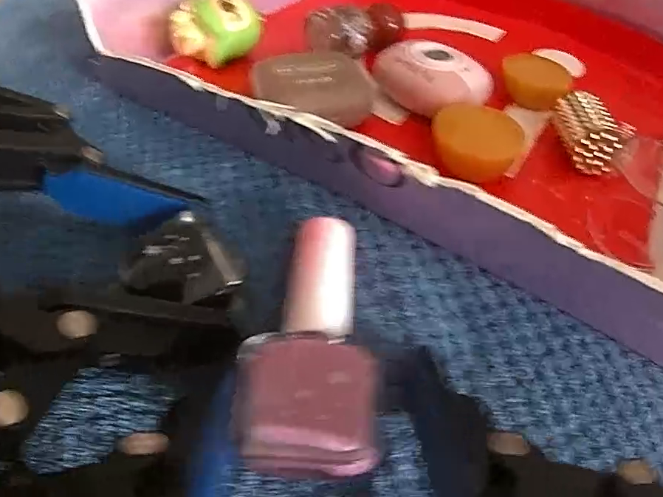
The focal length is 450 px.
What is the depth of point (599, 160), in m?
0.162
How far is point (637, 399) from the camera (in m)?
0.111
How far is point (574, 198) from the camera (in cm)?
16.3
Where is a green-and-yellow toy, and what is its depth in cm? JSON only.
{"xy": [216, 29], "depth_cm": 20.8}
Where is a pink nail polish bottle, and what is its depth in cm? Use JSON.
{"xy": [306, 399], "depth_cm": 10.1}
